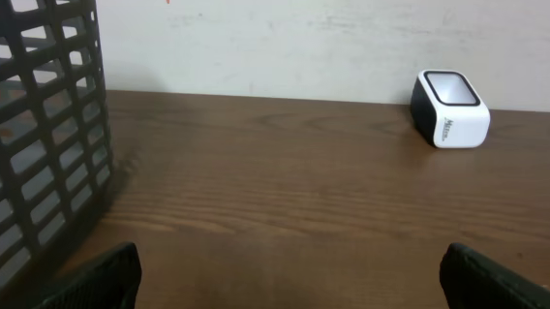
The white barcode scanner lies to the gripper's right.
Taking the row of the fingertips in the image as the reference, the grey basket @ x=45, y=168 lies above it.
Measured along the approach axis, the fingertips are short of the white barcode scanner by 0.361 meters.
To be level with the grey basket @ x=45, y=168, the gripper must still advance 0.137 meters.
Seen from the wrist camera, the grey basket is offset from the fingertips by 0.187 meters to the left.
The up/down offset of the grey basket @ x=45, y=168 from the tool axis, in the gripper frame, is 0.046 meters down.
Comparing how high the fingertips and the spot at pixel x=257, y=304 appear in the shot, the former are higher.
